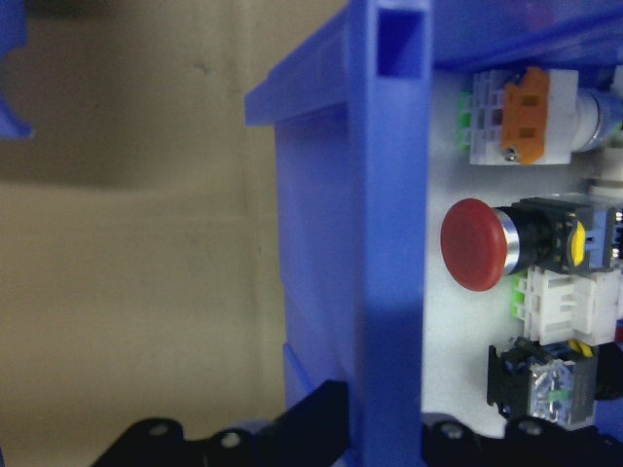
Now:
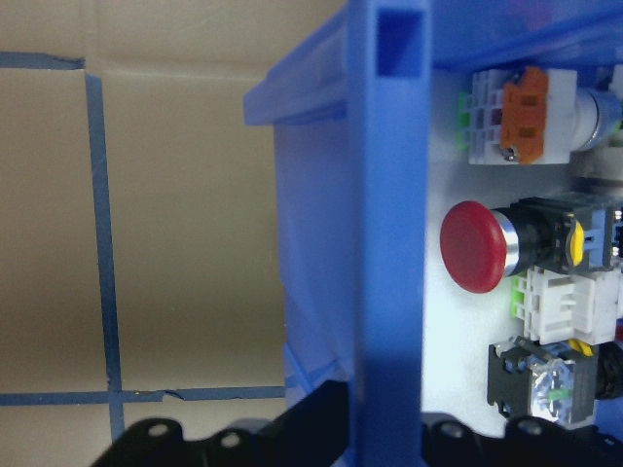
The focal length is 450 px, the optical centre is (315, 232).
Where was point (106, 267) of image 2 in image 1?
out of view
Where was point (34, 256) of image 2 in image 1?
out of view
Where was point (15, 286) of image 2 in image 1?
out of view
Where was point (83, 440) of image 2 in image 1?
out of view
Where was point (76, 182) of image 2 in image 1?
out of view
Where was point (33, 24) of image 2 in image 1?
out of view
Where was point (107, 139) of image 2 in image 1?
out of view
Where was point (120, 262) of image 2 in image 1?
out of view
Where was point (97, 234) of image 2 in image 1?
out of view
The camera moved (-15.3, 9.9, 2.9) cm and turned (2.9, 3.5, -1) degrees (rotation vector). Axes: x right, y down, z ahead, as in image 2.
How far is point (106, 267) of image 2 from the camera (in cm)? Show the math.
In image 1: out of view, so can't triangulate
Depth ≈ 31.9 cm
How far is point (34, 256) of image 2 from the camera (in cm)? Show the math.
In image 1: out of view, so can't triangulate
Depth ≈ 31.2 cm
